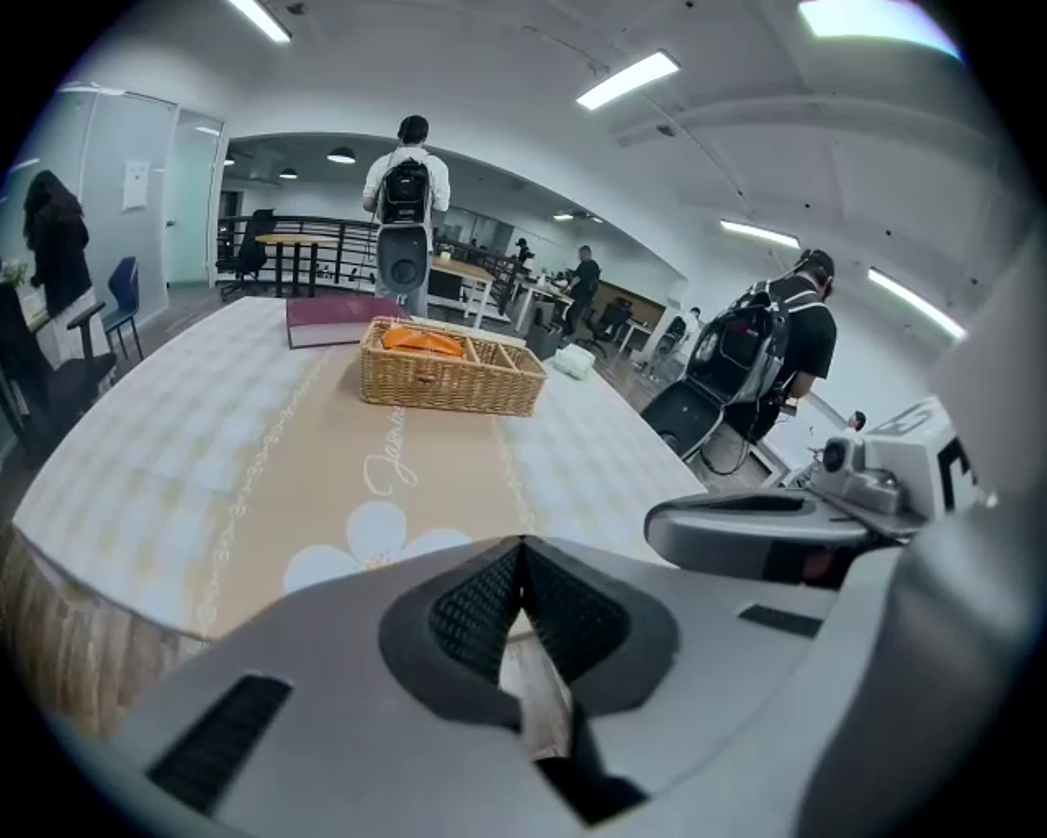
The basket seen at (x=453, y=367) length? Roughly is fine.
30 centimeters
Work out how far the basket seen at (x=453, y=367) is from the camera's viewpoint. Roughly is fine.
36 centimeters
